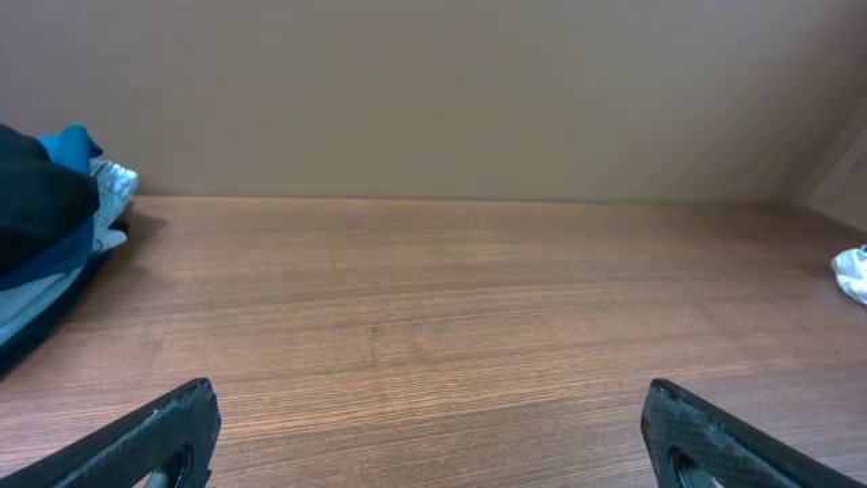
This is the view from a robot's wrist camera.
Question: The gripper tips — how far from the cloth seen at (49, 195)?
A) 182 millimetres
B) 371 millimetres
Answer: B)

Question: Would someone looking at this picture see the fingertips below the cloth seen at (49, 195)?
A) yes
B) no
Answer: A)

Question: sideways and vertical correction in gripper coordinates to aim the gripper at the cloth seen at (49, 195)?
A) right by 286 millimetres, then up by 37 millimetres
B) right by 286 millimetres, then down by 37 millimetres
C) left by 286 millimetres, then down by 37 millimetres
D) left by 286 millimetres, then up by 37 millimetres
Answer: C)

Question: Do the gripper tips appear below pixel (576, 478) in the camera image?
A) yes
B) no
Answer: B)

